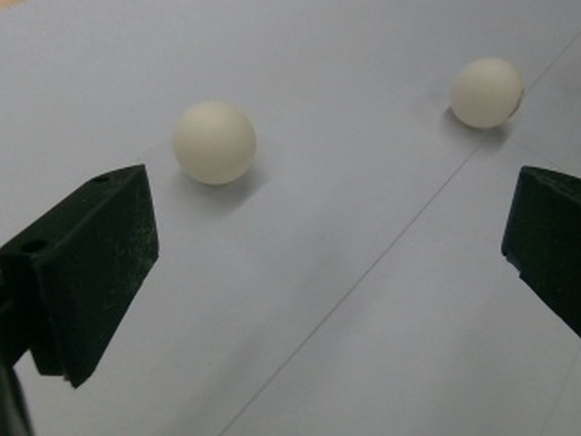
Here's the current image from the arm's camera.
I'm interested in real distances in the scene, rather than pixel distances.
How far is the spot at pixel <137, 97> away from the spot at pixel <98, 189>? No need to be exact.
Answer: 18 cm
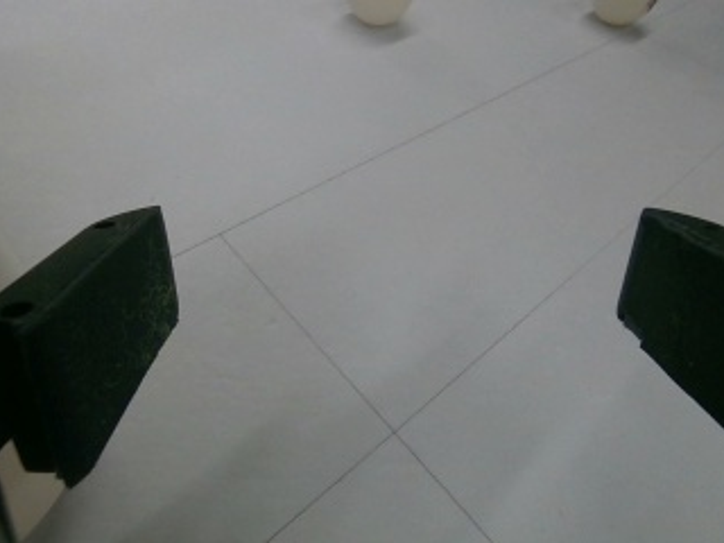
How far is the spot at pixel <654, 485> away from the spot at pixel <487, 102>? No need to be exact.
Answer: 18 cm
